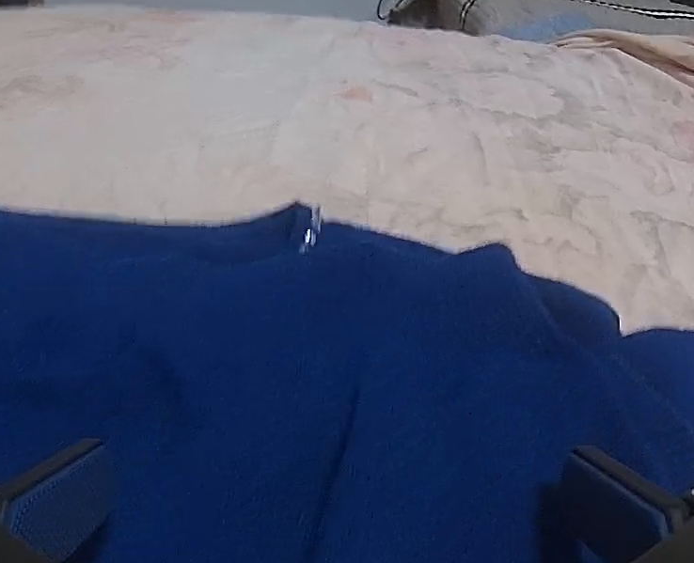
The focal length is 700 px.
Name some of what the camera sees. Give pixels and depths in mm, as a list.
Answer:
- peach floral sheet [544, 142]: 407 mm

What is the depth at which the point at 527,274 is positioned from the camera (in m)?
0.274

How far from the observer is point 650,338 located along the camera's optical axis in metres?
0.223

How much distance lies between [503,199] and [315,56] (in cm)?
24.7

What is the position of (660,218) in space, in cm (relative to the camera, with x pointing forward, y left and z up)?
(32.8, -15.9, 3.2)

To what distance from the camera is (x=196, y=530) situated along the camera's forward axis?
0.162 m

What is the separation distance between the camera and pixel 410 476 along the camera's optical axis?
0.562ft

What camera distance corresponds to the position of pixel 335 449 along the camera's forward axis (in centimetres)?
18.3

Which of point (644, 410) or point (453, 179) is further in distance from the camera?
point (453, 179)

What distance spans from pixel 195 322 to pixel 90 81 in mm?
312

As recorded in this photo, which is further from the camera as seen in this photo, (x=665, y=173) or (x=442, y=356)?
(x=665, y=173)

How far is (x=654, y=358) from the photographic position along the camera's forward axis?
0.214 m

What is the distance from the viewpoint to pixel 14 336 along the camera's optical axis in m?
0.220

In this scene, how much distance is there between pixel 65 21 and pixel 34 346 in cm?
52.6

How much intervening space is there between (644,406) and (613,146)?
0.260 meters

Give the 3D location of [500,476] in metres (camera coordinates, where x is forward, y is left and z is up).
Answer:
(0.172, -0.040, -0.050)

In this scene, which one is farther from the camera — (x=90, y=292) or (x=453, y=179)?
(x=453, y=179)

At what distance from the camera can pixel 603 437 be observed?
0.592ft
